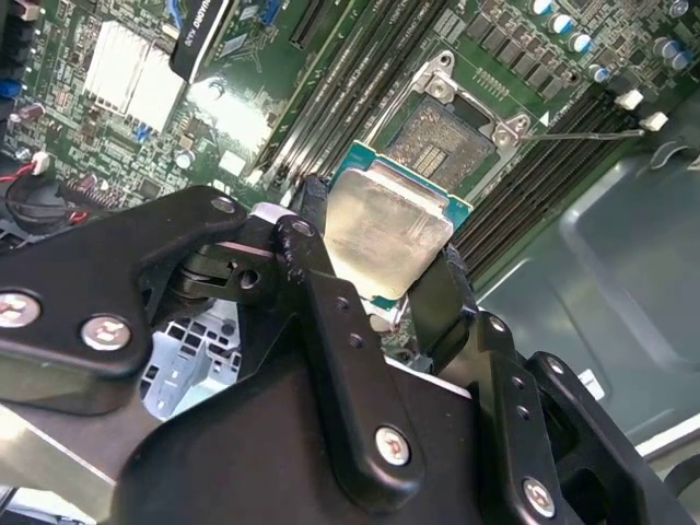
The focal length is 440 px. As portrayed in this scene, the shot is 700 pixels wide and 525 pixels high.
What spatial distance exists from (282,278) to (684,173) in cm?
22.3

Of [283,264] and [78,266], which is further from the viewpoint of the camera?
[283,264]

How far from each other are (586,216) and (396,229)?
174 mm

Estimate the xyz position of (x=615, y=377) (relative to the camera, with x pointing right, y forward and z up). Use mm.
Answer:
(119, 191, -52)

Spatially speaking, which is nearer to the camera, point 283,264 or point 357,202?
point 283,264

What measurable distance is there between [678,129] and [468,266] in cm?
13.6

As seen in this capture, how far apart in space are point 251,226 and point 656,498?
0.10m

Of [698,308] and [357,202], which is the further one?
[698,308]

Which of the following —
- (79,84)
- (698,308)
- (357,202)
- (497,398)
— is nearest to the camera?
(497,398)

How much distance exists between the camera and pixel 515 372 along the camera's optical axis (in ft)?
0.32

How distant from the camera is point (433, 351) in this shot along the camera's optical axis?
0.423 feet

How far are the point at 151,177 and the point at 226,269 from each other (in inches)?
7.69

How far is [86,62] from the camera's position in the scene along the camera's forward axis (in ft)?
0.75

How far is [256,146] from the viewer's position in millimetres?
252

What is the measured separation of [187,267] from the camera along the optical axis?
3.86 inches

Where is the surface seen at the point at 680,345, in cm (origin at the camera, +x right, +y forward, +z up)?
(13.5, 17.4, -3.4)

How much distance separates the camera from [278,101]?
0.24 m

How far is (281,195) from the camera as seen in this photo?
0.26 metres

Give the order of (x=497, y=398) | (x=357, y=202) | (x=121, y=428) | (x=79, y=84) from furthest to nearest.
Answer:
(x=79, y=84) > (x=357, y=202) > (x=497, y=398) > (x=121, y=428)

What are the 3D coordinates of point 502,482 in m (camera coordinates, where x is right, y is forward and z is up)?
(0.024, 0.066, -0.034)

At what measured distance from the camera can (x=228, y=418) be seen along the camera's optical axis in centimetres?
6.1

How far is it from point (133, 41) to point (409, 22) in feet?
0.45

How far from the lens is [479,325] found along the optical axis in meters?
0.12
